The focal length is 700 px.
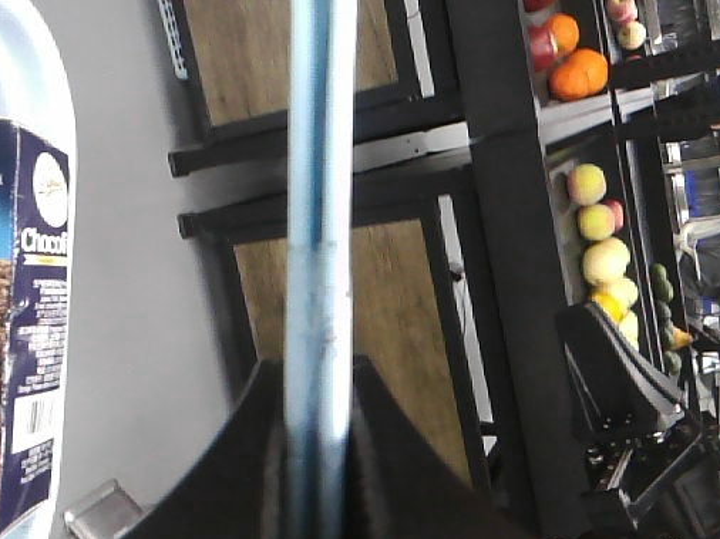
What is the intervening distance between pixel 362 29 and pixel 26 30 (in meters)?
1.039

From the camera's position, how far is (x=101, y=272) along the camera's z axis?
4.031 ft

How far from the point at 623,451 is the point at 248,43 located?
3.639ft

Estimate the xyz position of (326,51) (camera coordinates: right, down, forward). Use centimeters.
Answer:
(-0.5, -3.1, 9.7)

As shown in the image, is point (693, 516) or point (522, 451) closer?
point (693, 516)

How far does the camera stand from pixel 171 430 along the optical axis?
52.98 inches

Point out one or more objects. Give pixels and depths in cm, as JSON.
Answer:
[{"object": "handle", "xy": [315, 135], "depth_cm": 9.7}]

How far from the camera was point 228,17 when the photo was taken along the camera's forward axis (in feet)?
4.304

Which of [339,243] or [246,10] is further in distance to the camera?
[246,10]

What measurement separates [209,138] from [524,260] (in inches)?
28.02

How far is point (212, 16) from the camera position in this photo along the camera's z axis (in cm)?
133.0

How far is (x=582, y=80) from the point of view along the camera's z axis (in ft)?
4.621

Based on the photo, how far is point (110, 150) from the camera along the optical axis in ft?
4.153

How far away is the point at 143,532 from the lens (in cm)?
6.9

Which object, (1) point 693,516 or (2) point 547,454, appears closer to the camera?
(1) point 693,516

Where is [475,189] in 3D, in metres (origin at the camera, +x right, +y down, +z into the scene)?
(0.187, -0.129, 1.145)

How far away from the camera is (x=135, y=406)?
127.5 centimetres

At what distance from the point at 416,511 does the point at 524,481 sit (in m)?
1.189
